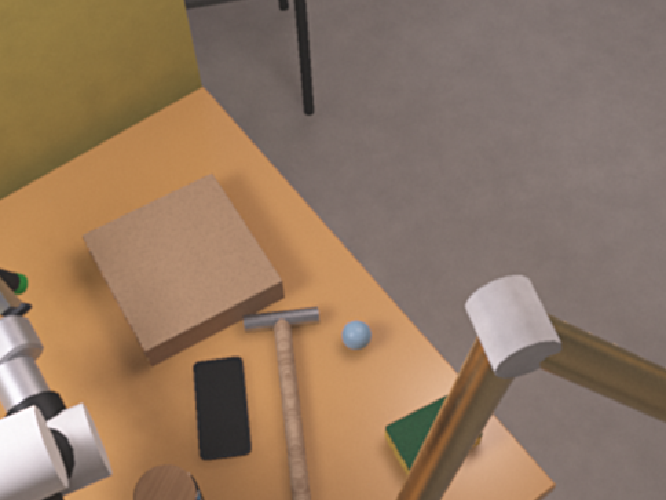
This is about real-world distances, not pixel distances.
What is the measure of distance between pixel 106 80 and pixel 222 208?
0.986ft

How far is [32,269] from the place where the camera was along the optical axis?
1.560 meters

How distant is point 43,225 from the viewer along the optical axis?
160.3 cm

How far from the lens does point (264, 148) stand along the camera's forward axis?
256.5 cm

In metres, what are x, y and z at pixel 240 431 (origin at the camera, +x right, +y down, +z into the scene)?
(-0.129, 0.252, 1.399)

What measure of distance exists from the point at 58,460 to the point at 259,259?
0.505 metres

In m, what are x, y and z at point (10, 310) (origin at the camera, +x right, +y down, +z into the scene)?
(-0.397, 0.074, 1.244)

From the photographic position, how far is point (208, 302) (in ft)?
4.785

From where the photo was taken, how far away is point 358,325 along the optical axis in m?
1.442

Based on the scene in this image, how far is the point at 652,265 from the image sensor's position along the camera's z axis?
234.7cm

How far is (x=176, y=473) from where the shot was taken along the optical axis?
1219 mm

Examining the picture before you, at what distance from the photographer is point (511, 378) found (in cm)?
84.3
